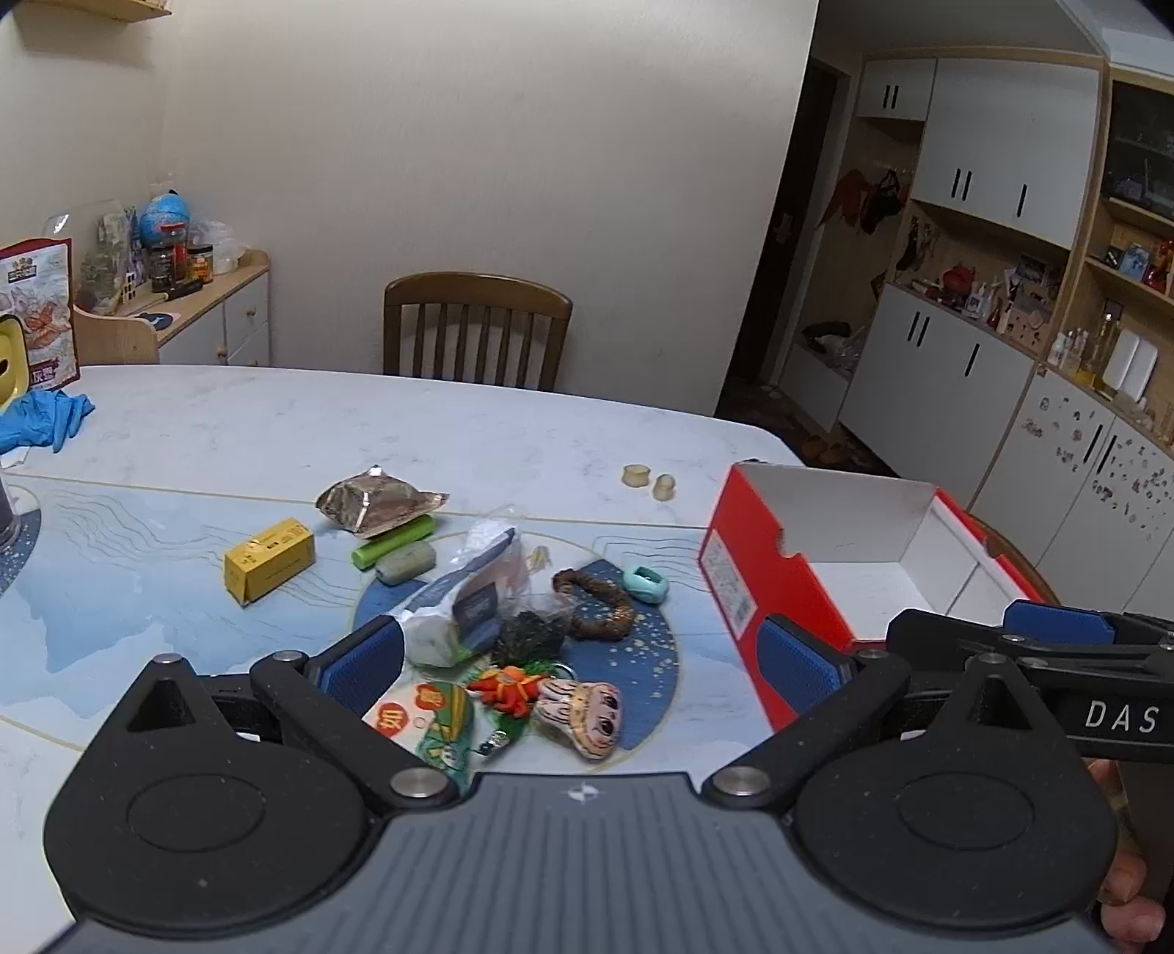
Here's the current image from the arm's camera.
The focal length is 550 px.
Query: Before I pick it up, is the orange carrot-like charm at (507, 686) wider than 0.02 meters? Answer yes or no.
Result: yes
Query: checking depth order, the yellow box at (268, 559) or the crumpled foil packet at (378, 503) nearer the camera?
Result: the yellow box
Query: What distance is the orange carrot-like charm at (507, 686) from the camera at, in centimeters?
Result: approx. 33.3 centimeters
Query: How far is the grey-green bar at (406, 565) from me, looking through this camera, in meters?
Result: approx. 0.416 meters
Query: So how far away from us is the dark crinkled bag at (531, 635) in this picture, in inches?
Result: approx. 14.2 inches
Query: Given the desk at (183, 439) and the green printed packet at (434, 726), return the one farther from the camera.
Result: the desk
